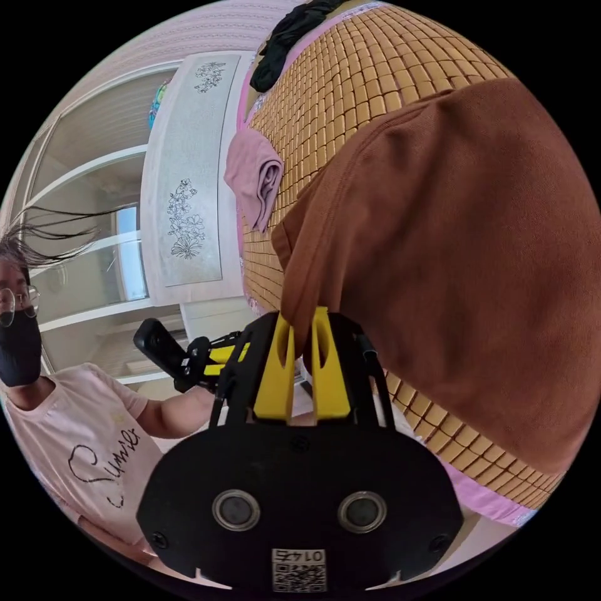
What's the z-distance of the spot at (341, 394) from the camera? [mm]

64 mm

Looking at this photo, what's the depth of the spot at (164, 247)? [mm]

755 mm

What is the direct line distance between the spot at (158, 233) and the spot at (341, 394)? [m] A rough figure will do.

1.13 m

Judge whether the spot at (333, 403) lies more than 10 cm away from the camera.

no

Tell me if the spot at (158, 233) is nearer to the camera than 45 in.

yes

